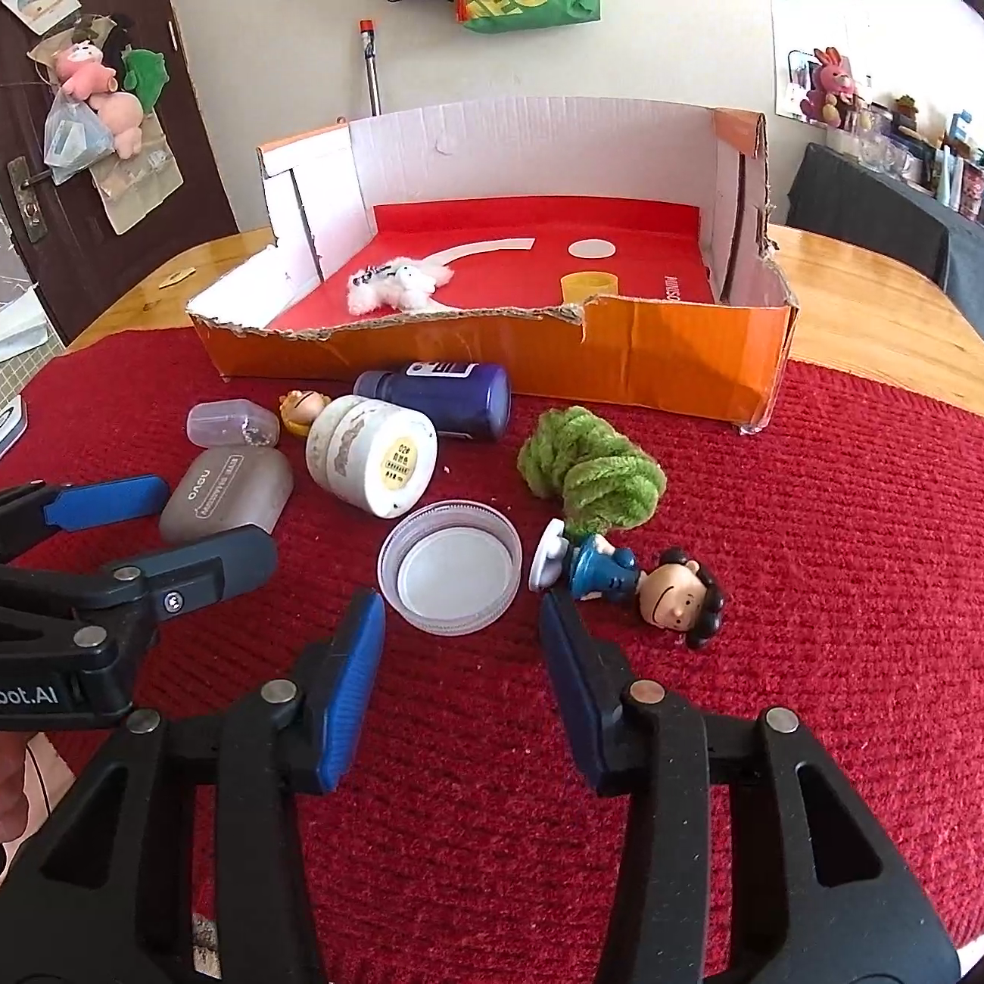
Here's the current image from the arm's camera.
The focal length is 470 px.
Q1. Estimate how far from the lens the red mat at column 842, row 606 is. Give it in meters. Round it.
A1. 0.10 meters

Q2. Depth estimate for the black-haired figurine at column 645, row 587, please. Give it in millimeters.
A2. 110 millimeters

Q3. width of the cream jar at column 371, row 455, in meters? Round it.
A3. 0.04 meters

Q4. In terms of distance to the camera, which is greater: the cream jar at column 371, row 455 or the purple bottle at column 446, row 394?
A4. the purple bottle

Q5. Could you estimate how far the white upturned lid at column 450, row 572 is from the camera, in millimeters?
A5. 135 millimeters

